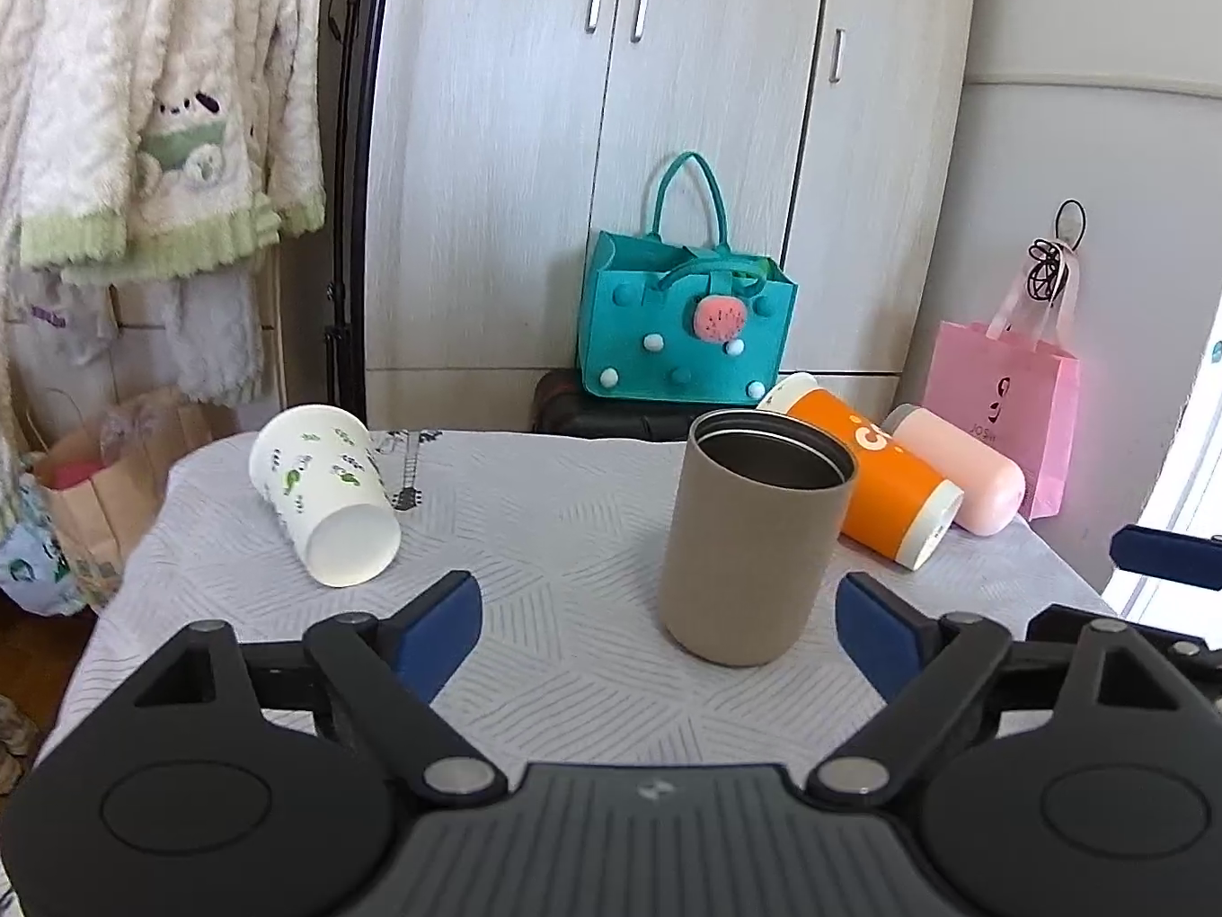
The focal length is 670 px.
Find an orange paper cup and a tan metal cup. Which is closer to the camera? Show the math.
Orange paper cup: pixel (905, 504), depth ≈ 37.0 cm
Tan metal cup: pixel (770, 565), depth ≈ 26.7 cm
Compare the depths: 26.7 < 37.0
Answer: tan metal cup
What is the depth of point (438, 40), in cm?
81.0
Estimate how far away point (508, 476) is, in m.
0.418
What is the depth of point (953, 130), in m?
1.133
